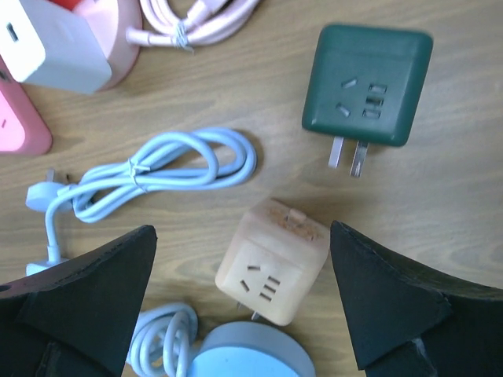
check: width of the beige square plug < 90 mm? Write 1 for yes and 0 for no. 1
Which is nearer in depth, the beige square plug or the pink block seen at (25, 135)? the beige square plug
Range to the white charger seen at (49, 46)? 185 mm
